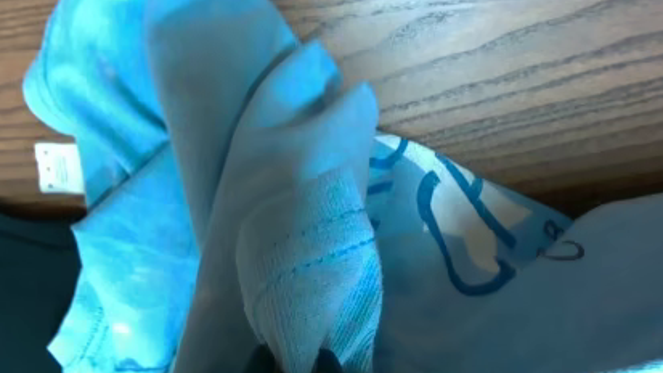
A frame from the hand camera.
What's the z-distance of the surface at (x=92, y=89) from the camera? Reply in plain English.
Answer: In this image, the depth of the surface at (x=92, y=89) is roughly 22.9 cm.
How far into the scene is the surface at (x=406, y=13), counting from the camera? Reply in plain English.
Answer: The surface at (x=406, y=13) appears at a camera distance of 23.5 cm.
Could you tell me how far apart the surface at (x=522, y=243) and the surface at (x=406, y=13) really are? Reply in plain English.
Answer: The straight-line distance between the surface at (x=522, y=243) and the surface at (x=406, y=13) is 12.1 cm.
How far is the surface at (x=522, y=243) from where the picture was taken? Reply in plain English.
Answer: The surface at (x=522, y=243) is at a depth of 25.5 cm.
